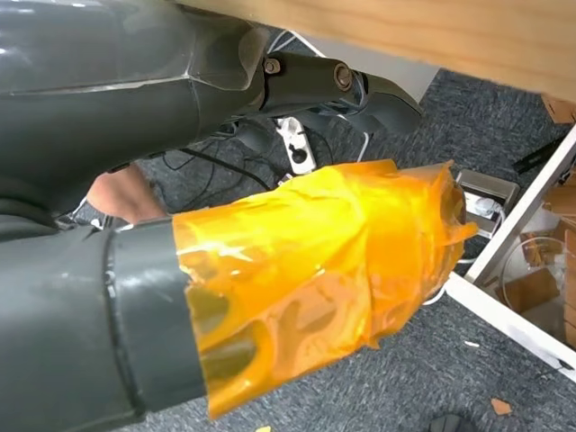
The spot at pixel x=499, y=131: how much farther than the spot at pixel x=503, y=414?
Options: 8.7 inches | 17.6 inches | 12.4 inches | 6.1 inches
6.1 inches
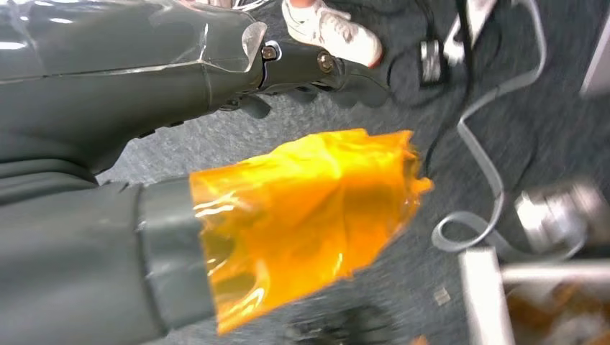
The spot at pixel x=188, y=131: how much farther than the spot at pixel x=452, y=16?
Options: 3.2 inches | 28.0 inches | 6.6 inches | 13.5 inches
6.6 inches
